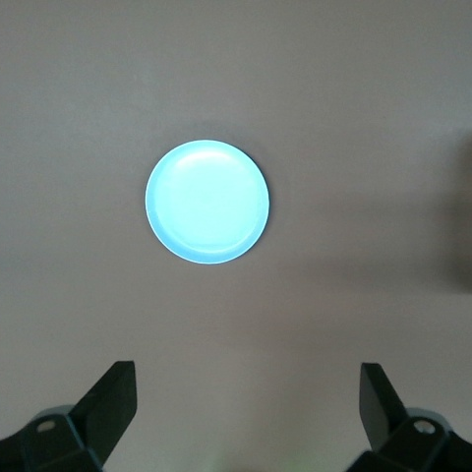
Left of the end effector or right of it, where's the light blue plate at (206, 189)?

Left.

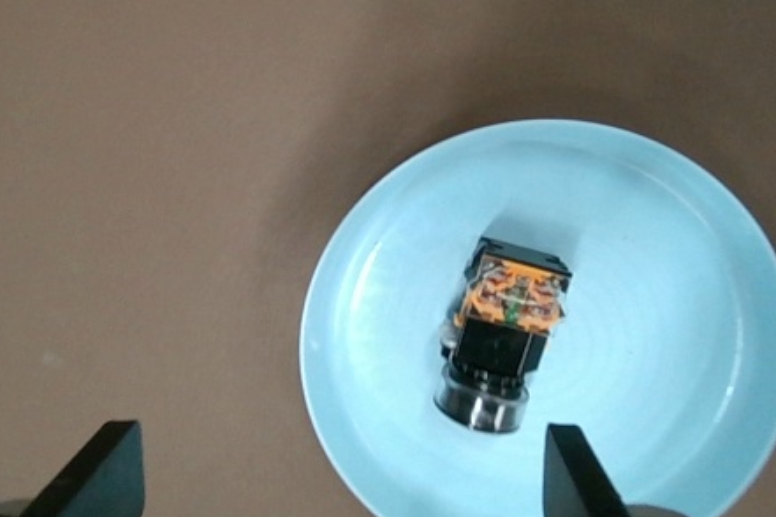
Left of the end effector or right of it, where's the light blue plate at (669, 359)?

Right.

